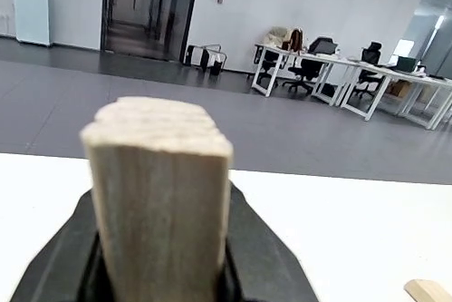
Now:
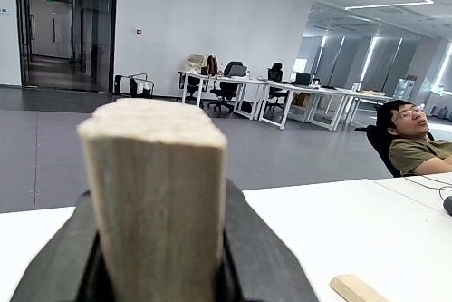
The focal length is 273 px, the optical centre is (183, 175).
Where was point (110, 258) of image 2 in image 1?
on the gripper
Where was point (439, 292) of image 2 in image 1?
out of view
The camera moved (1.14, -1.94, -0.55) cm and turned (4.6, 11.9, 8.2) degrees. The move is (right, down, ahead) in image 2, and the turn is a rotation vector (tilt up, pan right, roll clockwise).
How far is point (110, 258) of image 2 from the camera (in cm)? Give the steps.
Match in image 1: it moves with the camera, so can't triangulate
Depth ~ 6.0 cm
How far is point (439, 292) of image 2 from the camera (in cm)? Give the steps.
Match in image 1: out of view, so can't triangulate
Depth ~ 37.9 cm
